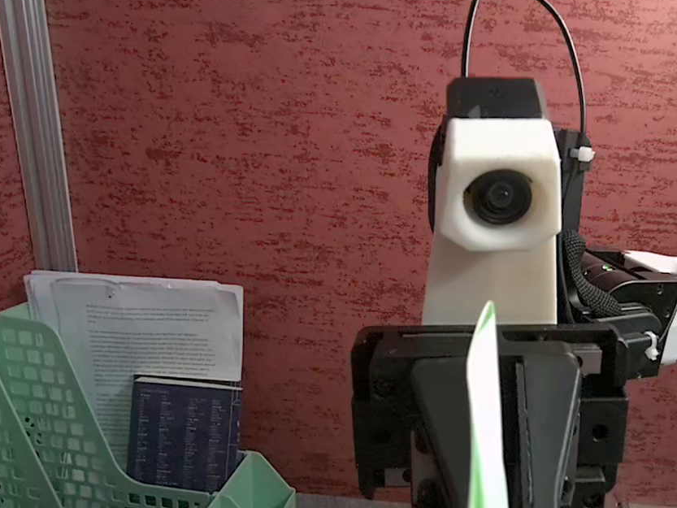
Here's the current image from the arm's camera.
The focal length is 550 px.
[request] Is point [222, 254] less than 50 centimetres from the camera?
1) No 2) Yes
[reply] 1
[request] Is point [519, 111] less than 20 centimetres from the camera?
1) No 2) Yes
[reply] 2
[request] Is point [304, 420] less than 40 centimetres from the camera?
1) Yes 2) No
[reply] 2
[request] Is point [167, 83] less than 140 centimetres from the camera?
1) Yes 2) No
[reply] 1
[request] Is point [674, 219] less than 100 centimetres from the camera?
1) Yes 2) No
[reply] 1
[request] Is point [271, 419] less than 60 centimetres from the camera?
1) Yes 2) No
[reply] 2
